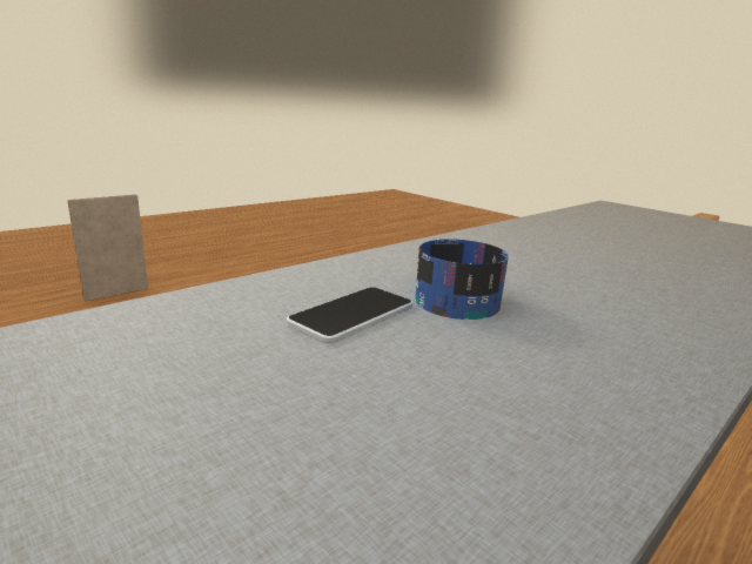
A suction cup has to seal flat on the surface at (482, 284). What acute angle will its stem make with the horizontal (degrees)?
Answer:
roughly 1 degree
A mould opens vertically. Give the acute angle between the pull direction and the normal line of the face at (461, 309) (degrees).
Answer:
roughly 89 degrees
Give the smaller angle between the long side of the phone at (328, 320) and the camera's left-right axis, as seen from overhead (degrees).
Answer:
roughly 49 degrees
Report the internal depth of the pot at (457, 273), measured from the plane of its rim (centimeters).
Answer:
roughly 6 cm
